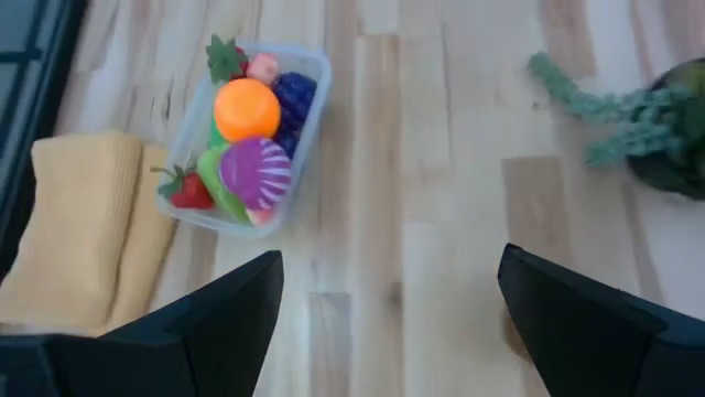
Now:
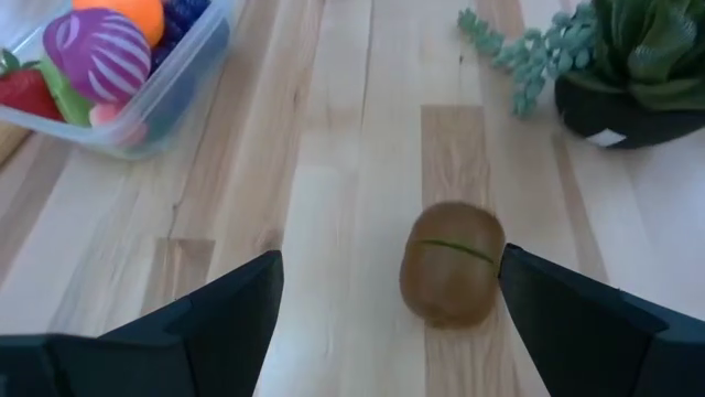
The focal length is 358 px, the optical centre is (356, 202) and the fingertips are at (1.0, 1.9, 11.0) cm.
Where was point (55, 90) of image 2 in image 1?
[216, 193]
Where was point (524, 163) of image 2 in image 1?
[596, 212]
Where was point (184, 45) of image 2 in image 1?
[305, 140]
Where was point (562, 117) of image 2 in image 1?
[633, 170]
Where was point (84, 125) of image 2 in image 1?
[245, 222]
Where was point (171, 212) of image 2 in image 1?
[312, 270]
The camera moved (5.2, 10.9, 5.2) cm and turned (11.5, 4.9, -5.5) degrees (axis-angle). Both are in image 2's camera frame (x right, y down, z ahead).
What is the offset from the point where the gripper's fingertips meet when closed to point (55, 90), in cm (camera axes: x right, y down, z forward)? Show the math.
In image 1: (216, 193)
Lens distortion: small
Without the rotation = (216, 193) rotated by (-11.5, -4.9, 5.5) degrees = (176, 251)
Disparity in y = 251 - 90 = 161 px
Pixels from centre = 251 - 202 = 49 px
Depth = (focal length * move down - pixels from centre * move ahead) / disparity = (358 * 10.9 - 49 * 5.2) / 161 = (3902.2 - 254.8) / 161 = 3647.4 / 161 = 22.7 cm
Right of the camera: about -19.3 cm
Down from the camera: about -7.1 cm
Offset = (right, down, depth) - fingertips = (-19.3, -7.1, 22.7) - (1.0, 1.9, 11.0) = (-20.3, -9.0, 11.7) cm
Would closing now pinch that exact spot? no
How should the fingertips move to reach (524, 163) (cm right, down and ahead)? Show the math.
In image 1: (596, 212)
Lens distortion: small
Without the rotation = (596, 212) rotated by (-11.5, -4.9, 5.5) degrees = (555, 304)
Disparity in y = 304 - 163 = 141 px
Pixels from centre = 304 - 202 = 102 px
Depth = (focal length * move down - pixels from centre * move ahead) / disparity = (358 * 10.9 - 102 * 5.2) / 141 = (3902.2 - 530.4) / 141 = 3371.8 / 141 = 23.9 cm
Right of the camera = (x - centre x) * depth / focal length = (524 - 356) * 23.9 / 358 = 11.2 cm
Down from the camera = (y - centre y) * depth / focal length = (163 - 202) * 23.9 / 358 = -2.6 cm
Offset = (right, down, depth) - fingertips = (11.2, -2.6, 23.9) - (1.0, 1.9, 11.0) = (10.2, -4.5, 12.9) cm
Would closing now pinch that exact spot? no
